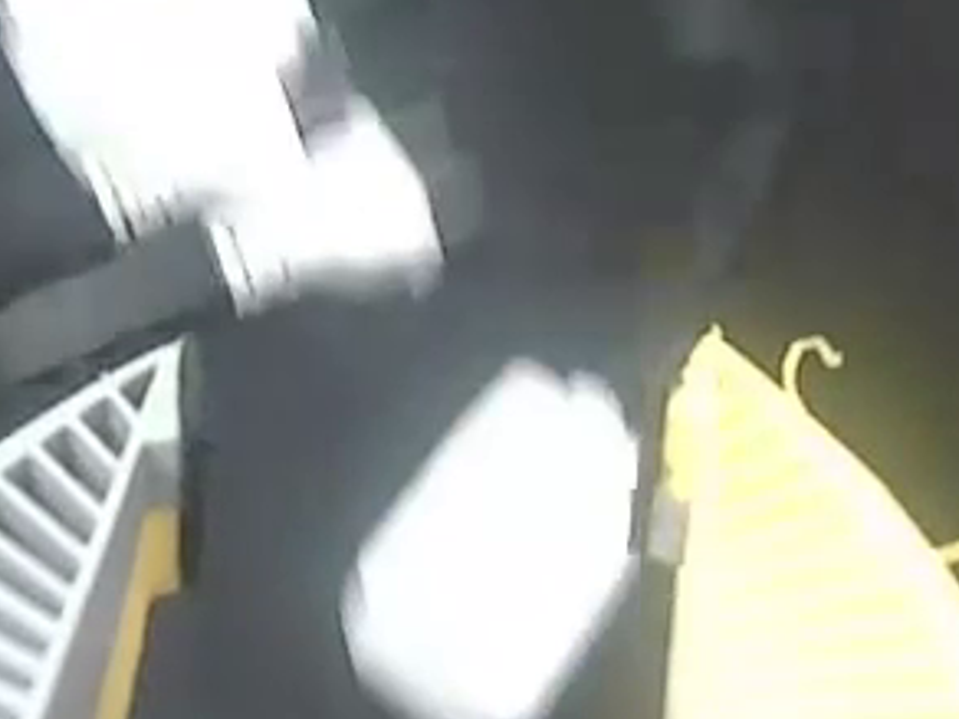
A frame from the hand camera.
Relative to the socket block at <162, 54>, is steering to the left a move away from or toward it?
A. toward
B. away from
A.
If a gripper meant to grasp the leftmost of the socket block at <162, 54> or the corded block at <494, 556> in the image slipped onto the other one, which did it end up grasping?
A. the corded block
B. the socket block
A.
